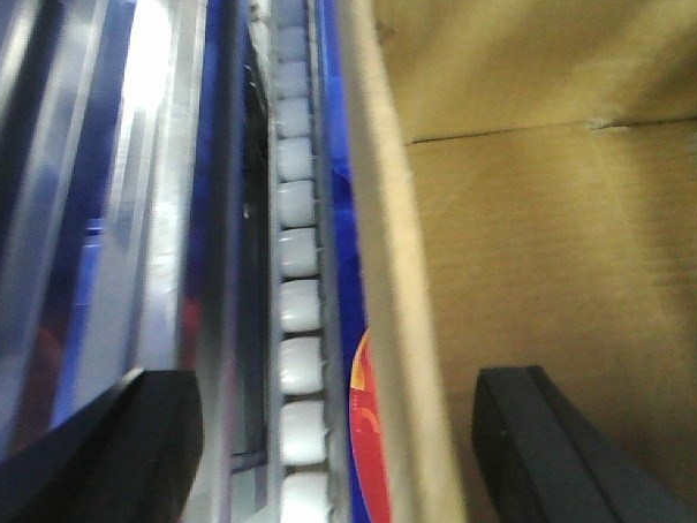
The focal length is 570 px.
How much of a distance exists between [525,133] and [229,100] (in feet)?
0.638

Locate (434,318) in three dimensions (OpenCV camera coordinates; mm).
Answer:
(48, 32, 319)

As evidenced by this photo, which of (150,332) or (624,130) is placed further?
(624,130)

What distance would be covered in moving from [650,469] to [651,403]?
0.107 ft

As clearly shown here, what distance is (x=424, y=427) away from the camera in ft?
0.296

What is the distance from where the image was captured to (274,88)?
439mm

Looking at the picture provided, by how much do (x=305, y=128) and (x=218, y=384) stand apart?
203mm

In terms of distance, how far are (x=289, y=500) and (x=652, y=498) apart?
0.834ft

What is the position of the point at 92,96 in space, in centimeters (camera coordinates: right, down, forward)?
(-17.2, -11.1, 37.7)

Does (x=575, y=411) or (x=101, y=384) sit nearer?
(x=575, y=411)

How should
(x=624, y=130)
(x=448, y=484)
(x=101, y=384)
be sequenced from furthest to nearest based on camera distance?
(x=624, y=130), (x=101, y=384), (x=448, y=484)

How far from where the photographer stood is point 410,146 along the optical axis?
36.5 centimetres

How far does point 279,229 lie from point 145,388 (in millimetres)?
275

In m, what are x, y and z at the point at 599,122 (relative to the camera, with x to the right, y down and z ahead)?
(0.158, -0.088, 0.364)

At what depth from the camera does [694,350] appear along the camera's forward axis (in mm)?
314

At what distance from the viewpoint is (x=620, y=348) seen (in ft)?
1.032

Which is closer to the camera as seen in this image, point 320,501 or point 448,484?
point 448,484

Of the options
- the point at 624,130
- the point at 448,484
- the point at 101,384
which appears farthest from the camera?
the point at 624,130

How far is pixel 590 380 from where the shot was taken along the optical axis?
1.011ft

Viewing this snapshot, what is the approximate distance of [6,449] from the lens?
27.5 centimetres

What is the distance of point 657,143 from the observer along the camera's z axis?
37.1cm

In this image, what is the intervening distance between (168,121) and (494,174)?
21.2 centimetres

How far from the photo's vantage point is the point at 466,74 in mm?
306
